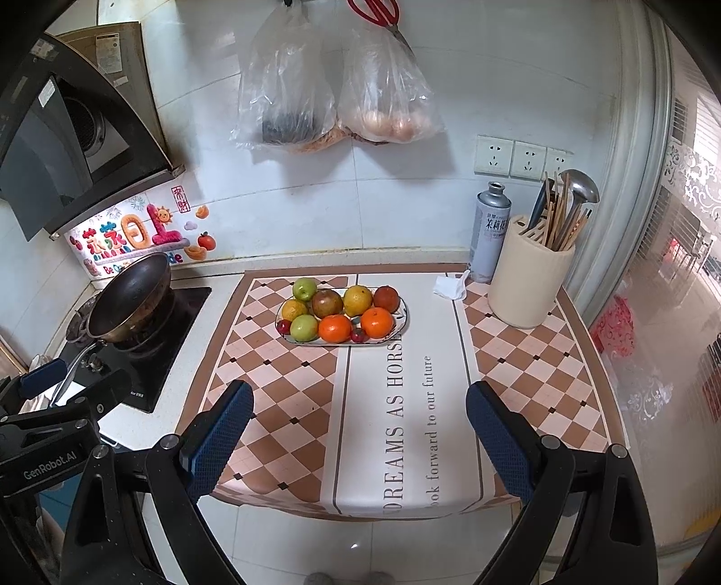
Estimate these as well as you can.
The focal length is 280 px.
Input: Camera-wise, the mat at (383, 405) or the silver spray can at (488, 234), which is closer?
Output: mat
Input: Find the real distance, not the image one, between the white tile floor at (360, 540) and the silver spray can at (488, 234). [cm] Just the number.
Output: 115
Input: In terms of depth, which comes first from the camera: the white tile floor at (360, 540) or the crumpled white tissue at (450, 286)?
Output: crumpled white tissue
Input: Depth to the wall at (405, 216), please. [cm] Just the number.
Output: 63
